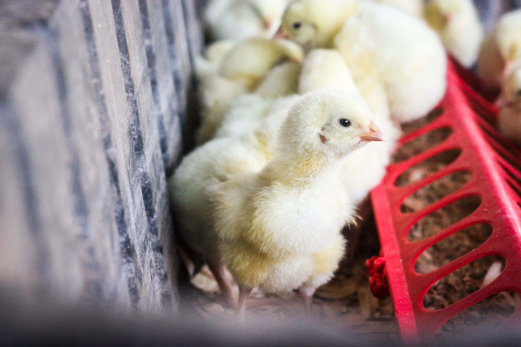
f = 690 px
camera-to-spot at x=251, y=225 distance:
30.0 centimetres.
camera-to-fluffy yellow chick @ x=295, y=199 distance:
29.9 centimetres.
camera-to-red plastic knot @ x=378, y=275 distance:
34.0 centimetres.
camera-to-spot at x=421, y=232 distance:
40.5 centimetres.
